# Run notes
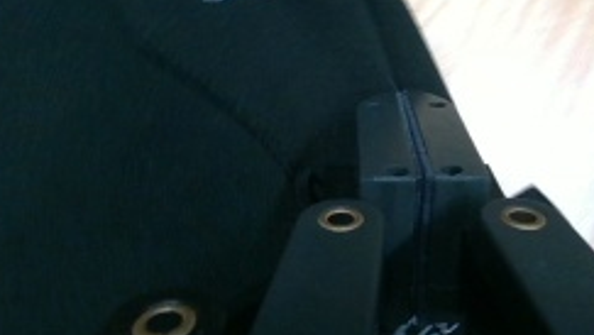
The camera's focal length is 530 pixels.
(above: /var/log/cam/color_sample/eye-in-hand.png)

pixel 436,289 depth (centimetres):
8.8
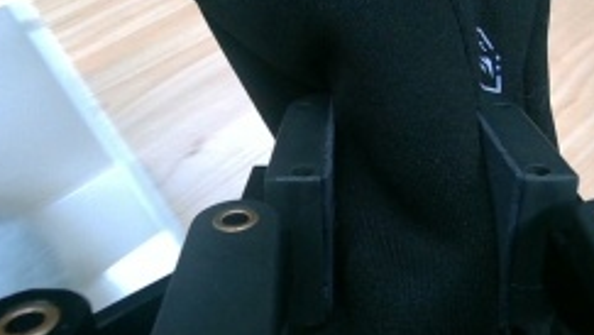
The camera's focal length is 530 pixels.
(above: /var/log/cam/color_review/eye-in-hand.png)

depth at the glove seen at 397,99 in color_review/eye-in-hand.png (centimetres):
9.6
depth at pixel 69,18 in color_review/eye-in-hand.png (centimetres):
39.1
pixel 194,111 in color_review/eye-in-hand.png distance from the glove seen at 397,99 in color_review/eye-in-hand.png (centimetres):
27.9
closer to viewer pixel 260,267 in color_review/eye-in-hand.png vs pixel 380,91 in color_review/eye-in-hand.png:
pixel 260,267 in color_review/eye-in-hand.png
